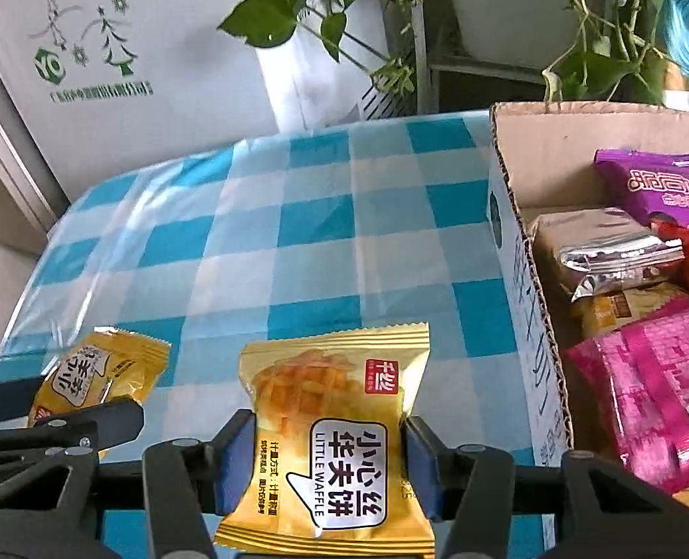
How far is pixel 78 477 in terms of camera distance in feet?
0.23

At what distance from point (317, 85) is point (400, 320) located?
0.32 m

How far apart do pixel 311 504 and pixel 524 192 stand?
25.2cm

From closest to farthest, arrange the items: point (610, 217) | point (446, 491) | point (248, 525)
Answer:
point (446, 491)
point (248, 525)
point (610, 217)

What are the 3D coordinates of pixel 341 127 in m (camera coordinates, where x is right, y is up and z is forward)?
(-0.002, 0.149, 0.468)

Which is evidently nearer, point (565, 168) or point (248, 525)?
point (248, 525)

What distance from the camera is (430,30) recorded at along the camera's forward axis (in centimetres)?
59.8

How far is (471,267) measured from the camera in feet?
1.00

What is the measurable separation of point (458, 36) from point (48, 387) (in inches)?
26.01

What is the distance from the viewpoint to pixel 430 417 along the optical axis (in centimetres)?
24.0

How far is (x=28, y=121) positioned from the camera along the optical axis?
0.66 metres

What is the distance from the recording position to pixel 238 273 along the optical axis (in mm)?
334

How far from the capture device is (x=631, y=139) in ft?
0.91

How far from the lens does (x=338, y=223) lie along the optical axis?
1.178ft

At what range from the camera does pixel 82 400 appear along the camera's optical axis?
193 mm

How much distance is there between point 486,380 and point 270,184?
0.25 meters

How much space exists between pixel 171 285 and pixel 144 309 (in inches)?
1.05

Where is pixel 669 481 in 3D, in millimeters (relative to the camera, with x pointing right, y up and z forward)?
(114, -69, 135)

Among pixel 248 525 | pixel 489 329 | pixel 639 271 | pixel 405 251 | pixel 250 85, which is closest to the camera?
pixel 248 525

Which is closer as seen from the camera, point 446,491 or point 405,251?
point 446,491

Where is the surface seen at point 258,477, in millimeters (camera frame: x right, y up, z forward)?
(-24, -55, 128)

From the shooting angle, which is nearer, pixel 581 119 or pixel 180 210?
pixel 581 119

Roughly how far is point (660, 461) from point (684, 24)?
39.4 centimetres
